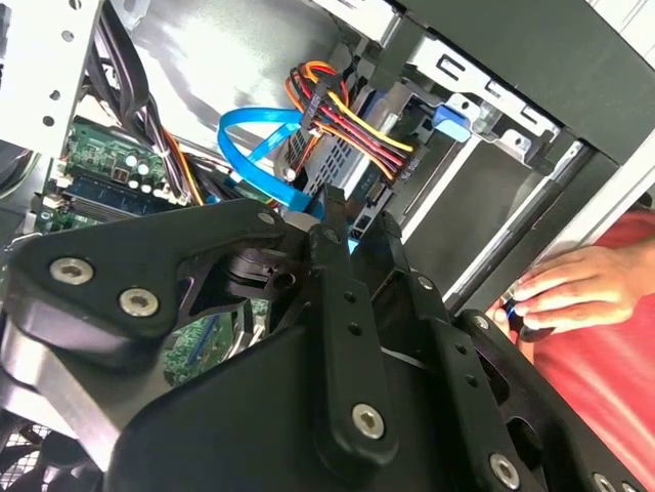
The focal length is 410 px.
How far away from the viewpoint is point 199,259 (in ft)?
0.297

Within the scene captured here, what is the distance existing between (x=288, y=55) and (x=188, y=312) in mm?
252

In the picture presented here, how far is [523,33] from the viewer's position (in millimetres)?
147

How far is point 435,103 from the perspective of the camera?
17.4 cm

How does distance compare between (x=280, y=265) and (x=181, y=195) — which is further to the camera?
(x=181, y=195)

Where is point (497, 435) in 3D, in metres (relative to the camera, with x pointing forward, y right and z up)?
(0.074, 0.032, -0.035)

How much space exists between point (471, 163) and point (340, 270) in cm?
19.9

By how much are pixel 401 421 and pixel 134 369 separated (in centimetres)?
5.0

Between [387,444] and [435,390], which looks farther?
[435,390]

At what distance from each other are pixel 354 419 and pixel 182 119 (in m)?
0.294

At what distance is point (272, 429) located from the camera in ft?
0.210

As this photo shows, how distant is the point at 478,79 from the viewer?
0.158 metres

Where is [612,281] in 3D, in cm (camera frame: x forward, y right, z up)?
(43.1, 30.8, -4.1)

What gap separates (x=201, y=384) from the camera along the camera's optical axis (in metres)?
0.066

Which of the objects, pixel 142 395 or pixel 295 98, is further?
pixel 295 98

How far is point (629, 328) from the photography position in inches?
22.96

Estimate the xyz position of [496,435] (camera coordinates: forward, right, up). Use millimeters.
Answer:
(74, 32, -35)

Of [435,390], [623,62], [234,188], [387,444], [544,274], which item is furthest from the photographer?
[544,274]

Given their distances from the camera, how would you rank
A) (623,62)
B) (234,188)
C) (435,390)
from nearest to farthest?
(435,390), (623,62), (234,188)

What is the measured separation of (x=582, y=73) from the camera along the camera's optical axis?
161 mm

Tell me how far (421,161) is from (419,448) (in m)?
0.144

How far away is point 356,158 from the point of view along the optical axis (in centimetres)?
20.1

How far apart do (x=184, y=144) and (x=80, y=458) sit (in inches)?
10.18
